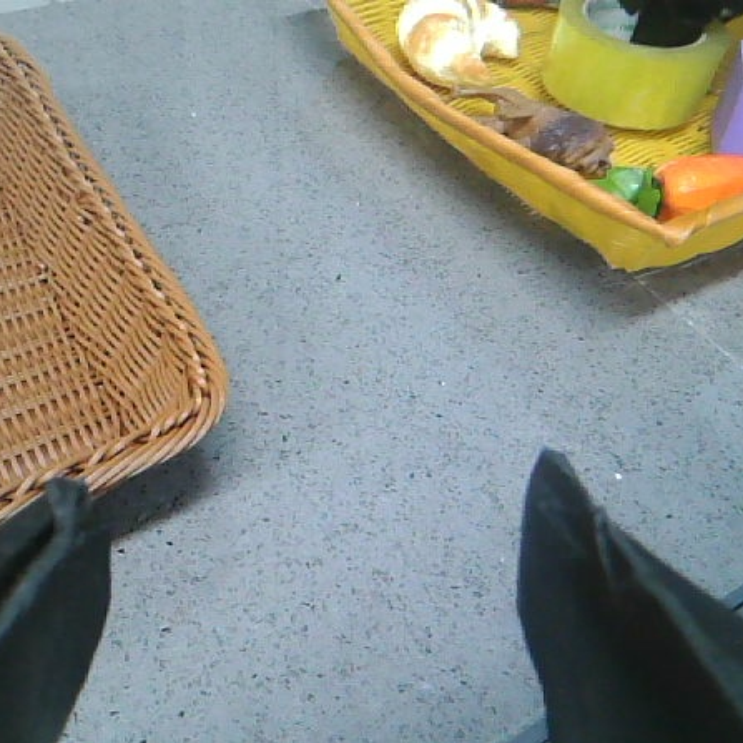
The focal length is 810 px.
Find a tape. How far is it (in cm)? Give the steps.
Pixel: (625, 83)
Edges: (551, 51), (711, 83)
Span in pixels = √((711 - 551)² + (83 - 51)²) = 163 px
True span ≈ 10.4 cm
Distance = focal length × true span / span in pixels = 810 × 10.4 / 163 = 51.7 cm
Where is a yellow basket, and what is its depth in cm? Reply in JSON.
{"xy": [629, 240], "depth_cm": 39.5}
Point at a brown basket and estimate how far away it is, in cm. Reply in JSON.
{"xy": [2, 336], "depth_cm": 39.8}
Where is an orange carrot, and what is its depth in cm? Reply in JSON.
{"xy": [695, 182], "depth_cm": 45.0}
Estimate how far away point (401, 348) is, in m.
0.427
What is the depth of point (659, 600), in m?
0.080
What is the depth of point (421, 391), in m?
0.408
